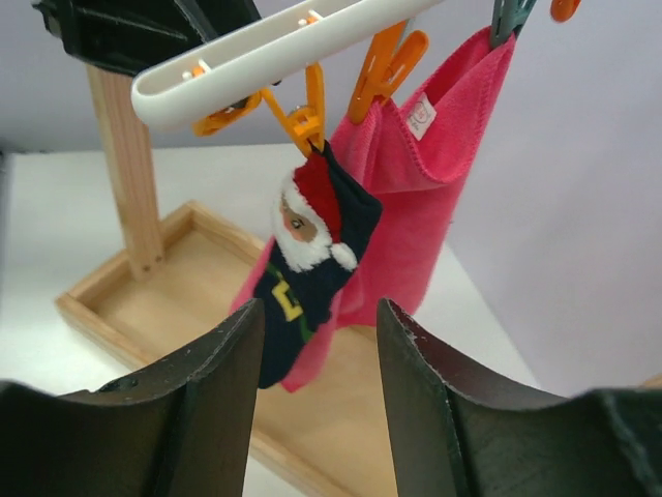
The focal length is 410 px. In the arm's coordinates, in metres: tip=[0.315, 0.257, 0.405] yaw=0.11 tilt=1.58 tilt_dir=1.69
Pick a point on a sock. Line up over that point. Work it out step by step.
Sock: pixel (325, 216)
Going straight down, the gripper lands at: (219, 496)
Gap right in the image ≈ 0.011 m
Gap up in the image ≈ 0.085 m
Image right, in the arm's axes = (cos(yaw), sin(yaw)) = (cos(0.11), sin(0.11)) = (0.994, 0.110)
Image up, in the arm's axes = (-sin(yaw), cos(yaw)) = (-0.110, 0.994)
Move = gap right * image right + gap up * image up = 0.011 * (0.994, 0.110) + 0.085 * (-0.110, 0.994) = (0.002, 0.086) m
Target = tip + move = (0.315, 0.257) + (0.002, 0.086) = (0.317, 0.343) m
Distance to move = sqrt(0.002^2 + 0.086^2) = 0.086 m
Lined up before the move (within 0.02 m)? 0.086 >= 0.02, so no
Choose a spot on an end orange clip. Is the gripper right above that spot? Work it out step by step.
End orange clip: pixel (560, 16)
Going straight down, the gripper lands at: (219, 496)
Gap right in the image ≈ 0.146 m
Gap up in the image ≈ 0.216 m
Image right, in the arm's axes = (cos(yaw), sin(yaw)) = (cos(0.11), sin(0.11)) = (0.994, 0.110)
Image up, in the arm's axes = (-sin(yaw), cos(yaw)) = (-0.110, 0.994)
Move = gap right * image right + gap up * image up = 0.146 * (0.994, 0.110) + 0.216 * (-0.110, 0.994) = (0.121, 0.231) m
Target = tip + move = (0.315, 0.257) + (0.121, 0.231) = (0.436, 0.488) m
Distance to move = sqrt(0.121^2 + 0.231^2) = 0.261 m
Lined up (within 0.02 m)? 0.261 >= 0.02, so no
